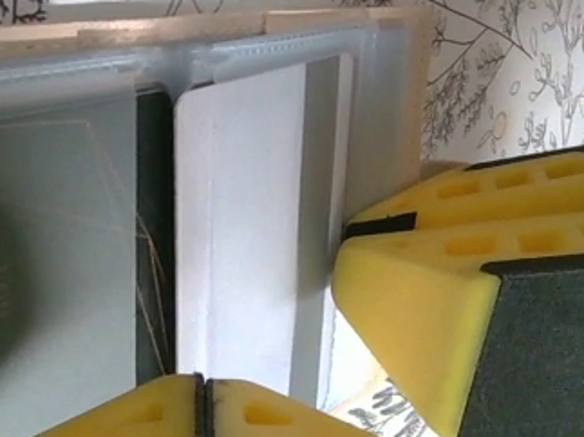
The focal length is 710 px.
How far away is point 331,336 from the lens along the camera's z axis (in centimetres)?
18.0

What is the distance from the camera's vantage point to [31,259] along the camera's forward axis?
9.9 centimetres

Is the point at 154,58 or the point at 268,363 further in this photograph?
the point at 268,363

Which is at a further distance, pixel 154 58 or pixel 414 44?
pixel 414 44

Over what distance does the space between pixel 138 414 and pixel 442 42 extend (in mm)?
142

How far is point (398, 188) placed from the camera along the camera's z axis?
0.586 ft

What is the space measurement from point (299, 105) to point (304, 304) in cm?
4.7

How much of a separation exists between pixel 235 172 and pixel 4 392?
0.180ft

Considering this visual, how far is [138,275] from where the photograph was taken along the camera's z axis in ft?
0.389

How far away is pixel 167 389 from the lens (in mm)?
86

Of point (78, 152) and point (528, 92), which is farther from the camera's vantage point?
point (528, 92)

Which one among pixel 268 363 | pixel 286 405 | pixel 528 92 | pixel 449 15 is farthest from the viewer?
pixel 528 92

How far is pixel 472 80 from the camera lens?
0.691 feet

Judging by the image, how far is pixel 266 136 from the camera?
13.6 cm

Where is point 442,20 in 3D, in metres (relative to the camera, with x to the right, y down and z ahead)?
(0.039, -0.052, 0.188)

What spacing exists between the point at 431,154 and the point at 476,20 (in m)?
0.040

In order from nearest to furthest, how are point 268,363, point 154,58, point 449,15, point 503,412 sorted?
1. point 154,58
2. point 503,412
3. point 268,363
4. point 449,15

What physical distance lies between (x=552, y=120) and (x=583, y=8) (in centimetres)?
4.1

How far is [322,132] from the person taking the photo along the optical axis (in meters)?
0.154

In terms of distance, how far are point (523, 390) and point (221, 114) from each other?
0.238ft

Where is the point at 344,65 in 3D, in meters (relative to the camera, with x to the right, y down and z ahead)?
(0.011, -0.033, 0.154)

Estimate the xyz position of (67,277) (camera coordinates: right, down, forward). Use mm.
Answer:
(-34, 9, 106)

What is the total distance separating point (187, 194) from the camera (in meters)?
0.120
